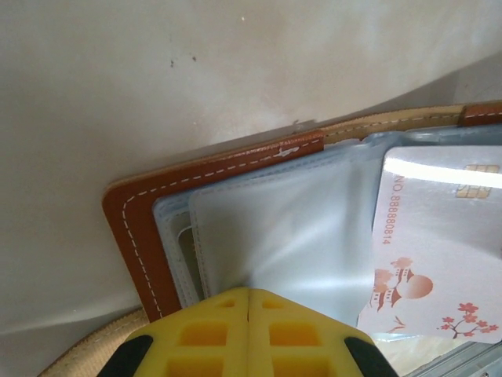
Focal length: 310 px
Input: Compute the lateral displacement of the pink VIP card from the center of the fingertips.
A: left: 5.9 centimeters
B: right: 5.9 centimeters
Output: B
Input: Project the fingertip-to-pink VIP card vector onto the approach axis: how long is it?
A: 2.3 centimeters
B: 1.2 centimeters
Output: B
